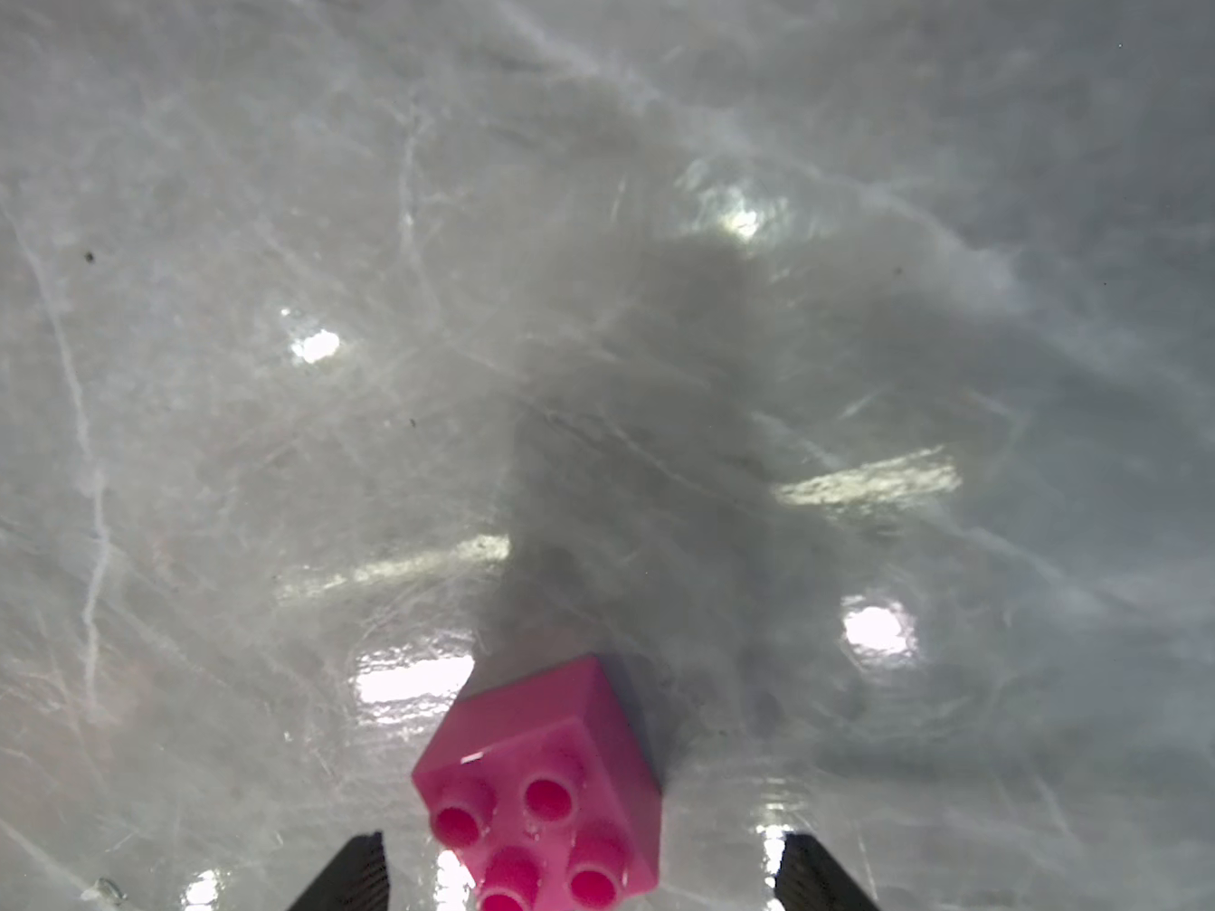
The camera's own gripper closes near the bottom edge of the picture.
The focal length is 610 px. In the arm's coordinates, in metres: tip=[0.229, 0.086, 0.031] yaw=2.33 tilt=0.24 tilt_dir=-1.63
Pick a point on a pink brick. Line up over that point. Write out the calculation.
Pink brick: at (541, 799)
Where the gripper would land: (586, 868)
Offset right in the image ≈ -0.007 m
Offset up in the image ≈ 0.012 m
Image right, in the arm's axes = (cos(yaw), sin(yaw)) = (cos(2.33), sin(2.33)) = (-0.688, 0.725)
Image up, in the arm's axes = (-sin(yaw), cos(yaw)) = (-0.725, -0.688)
Move = offset right × image right + offset up × image up = -0.007 × (-0.688, 0.725) + 0.012 × (-0.725, -0.688) = (-0.004, -0.013) m
Target = tip + move = (0.229, 0.086) + (-0.004, -0.013) = (0.225, 0.073) m
Length of the move = √((-0.004)² + (-0.013)²) = 0.014 m
Lined up before moving (within 0.02 m)? 0.014 < 0.02, so yes
